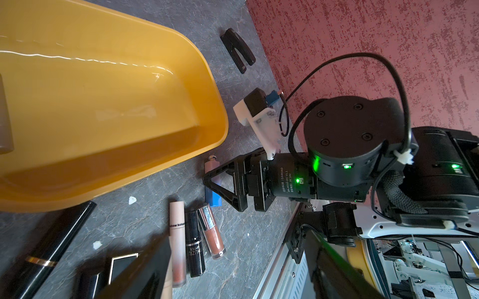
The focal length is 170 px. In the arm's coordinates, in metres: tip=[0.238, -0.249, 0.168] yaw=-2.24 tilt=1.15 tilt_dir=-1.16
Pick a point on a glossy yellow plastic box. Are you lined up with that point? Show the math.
Glossy yellow plastic box: pixel (112, 101)
Spot straight below the gripper: (136, 240)
Gap right in the picture: about -0.067 m
Gap up in the picture: about 0.146 m
Picture right, in the arm's axes = (cos(yaw), sin(yaw)) = (cos(-2.24), sin(-2.24)) = (-0.620, -0.784)
Picture up, in the arm's axes = (-sin(yaw), cos(yaw)) = (0.784, -0.620)
Move = gap right * picture right + gap up * picture up = -0.067 * (-0.620, -0.784) + 0.146 * (0.784, -0.620) = (0.156, -0.038) m
New position = tip + move = (0.238, -0.249) + (0.156, -0.038) = (0.394, -0.287) m
Length of the move = sqrt(0.156^2 + (-0.038)^2) = 0.161 m
Lined up (within 0.02 m)? 0.161 >= 0.02, so no
